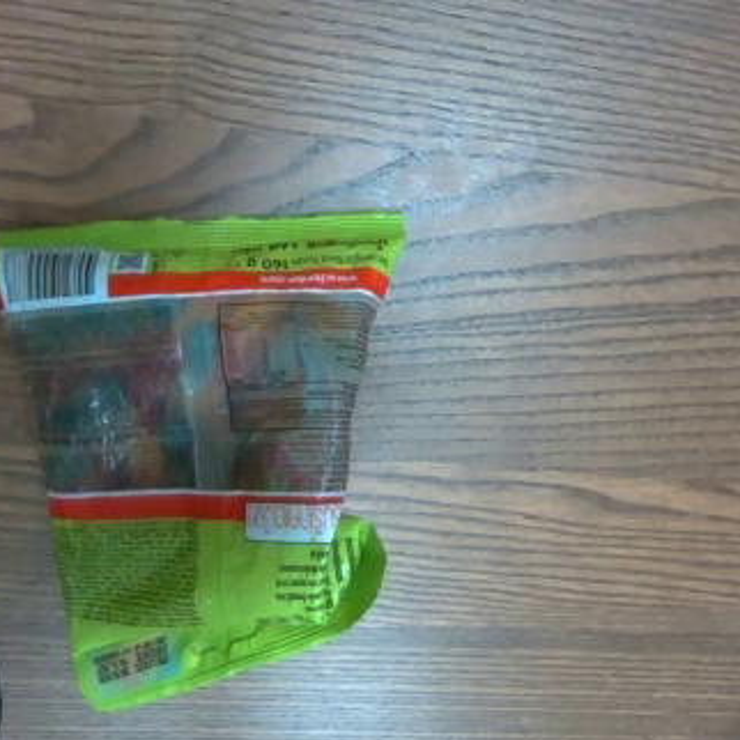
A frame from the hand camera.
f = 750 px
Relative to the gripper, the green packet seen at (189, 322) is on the left.
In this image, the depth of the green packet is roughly 24 centimeters.
